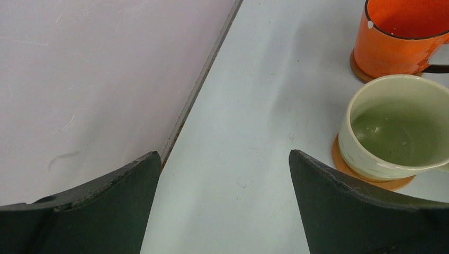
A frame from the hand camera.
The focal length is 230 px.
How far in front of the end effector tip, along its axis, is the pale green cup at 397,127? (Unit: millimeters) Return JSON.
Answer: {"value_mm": 84}
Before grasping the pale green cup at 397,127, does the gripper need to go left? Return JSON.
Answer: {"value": false}
